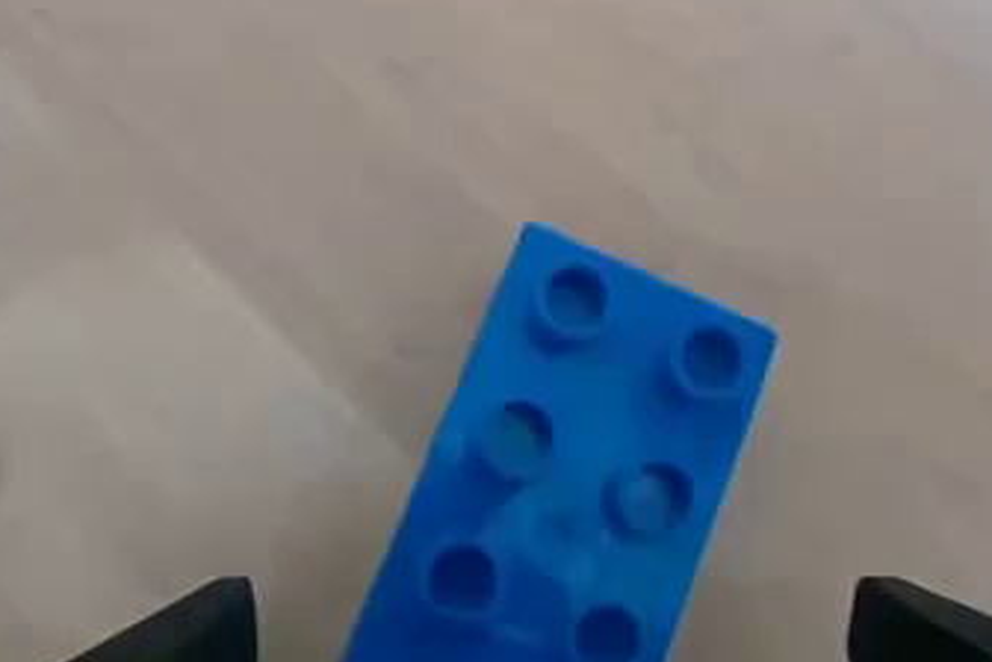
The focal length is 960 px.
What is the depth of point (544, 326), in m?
0.10
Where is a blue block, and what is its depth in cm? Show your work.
Location: (544, 554)
Endpoints: (411, 496), (686, 602)
Apparent size = √((686 − 411)² + (602 − 496)²) = 295 px
Physical size ≈ 3.2 cm
Distance = focal length × physical size / apparent size = 960 × 3.2 / 295 = 10.4 cm
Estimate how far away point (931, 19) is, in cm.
14.2
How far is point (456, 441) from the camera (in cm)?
10.2
